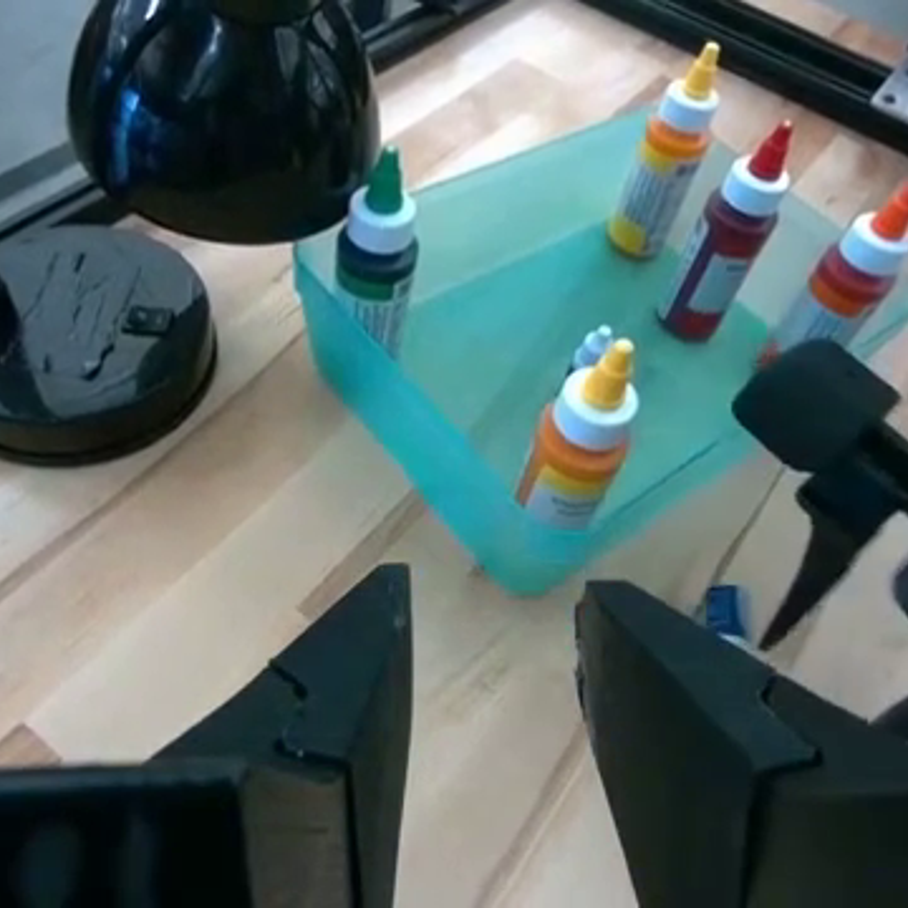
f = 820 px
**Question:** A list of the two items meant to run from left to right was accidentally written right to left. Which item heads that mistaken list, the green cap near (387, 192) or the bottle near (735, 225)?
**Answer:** the bottle

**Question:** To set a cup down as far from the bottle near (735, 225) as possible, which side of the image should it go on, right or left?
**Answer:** left

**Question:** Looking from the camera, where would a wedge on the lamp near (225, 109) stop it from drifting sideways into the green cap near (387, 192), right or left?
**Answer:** right

